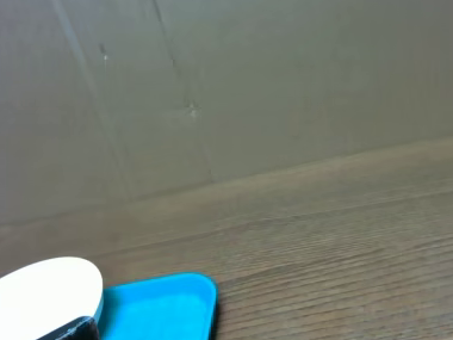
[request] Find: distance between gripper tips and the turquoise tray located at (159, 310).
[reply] 32.2 centimetres
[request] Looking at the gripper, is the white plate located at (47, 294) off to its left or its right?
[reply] left
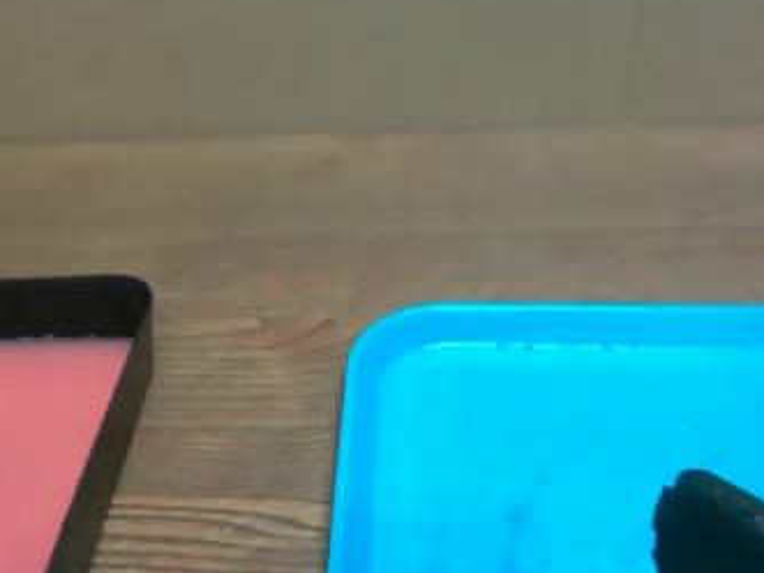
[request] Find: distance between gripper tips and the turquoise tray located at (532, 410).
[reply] 25.8 centimetres
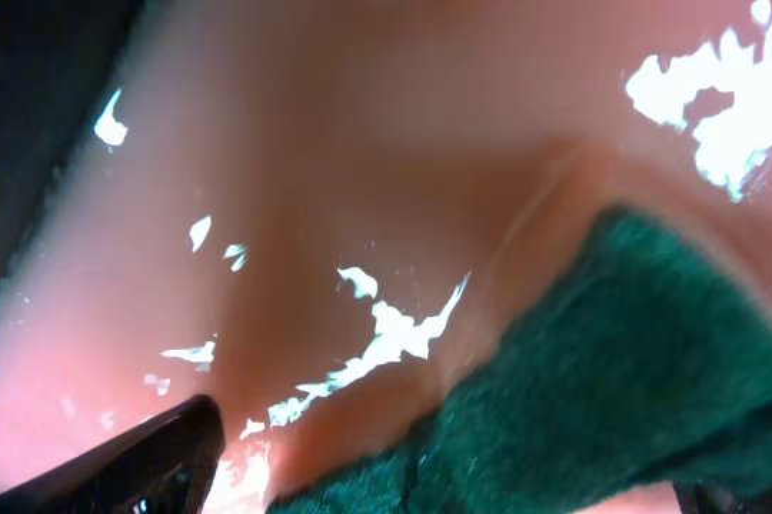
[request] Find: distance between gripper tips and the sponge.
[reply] 4.0 centimetres
